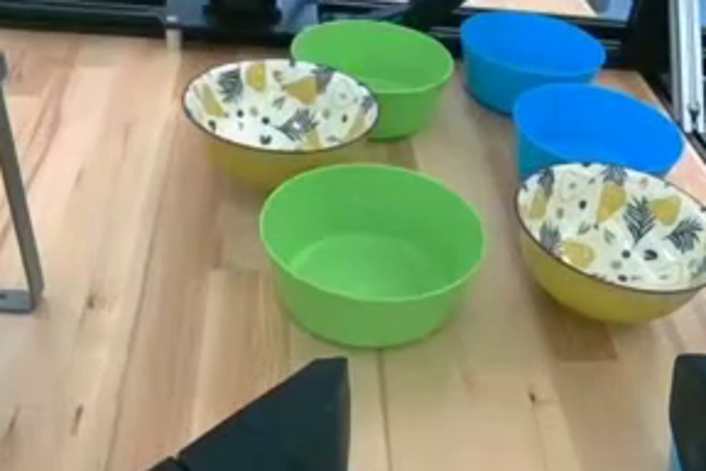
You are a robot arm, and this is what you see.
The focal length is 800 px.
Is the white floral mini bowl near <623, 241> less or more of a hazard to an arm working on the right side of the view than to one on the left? more
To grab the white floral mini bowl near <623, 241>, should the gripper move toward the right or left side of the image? right
